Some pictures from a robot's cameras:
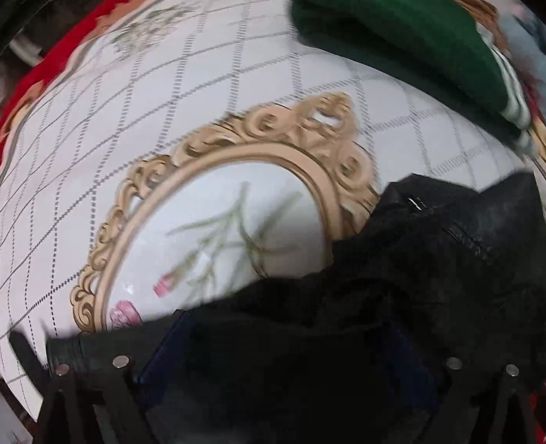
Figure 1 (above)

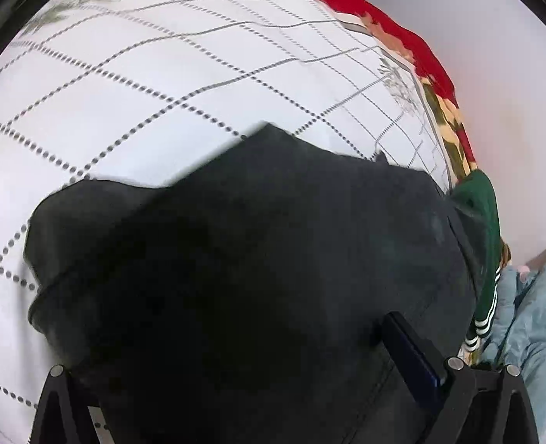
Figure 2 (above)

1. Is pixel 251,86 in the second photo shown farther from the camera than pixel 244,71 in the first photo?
no
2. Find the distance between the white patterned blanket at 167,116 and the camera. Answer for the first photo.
16.9 centimeters
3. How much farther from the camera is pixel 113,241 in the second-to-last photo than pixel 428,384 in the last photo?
8.8 centimeters
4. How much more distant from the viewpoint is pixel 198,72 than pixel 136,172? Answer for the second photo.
2.6 centimeters
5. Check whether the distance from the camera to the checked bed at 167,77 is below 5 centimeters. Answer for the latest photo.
no
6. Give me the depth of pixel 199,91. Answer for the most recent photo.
13.1 centimeters
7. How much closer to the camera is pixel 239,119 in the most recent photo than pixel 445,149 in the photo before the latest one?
2.9 centimeters
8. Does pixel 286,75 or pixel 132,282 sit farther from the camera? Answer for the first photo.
pixel 286,75
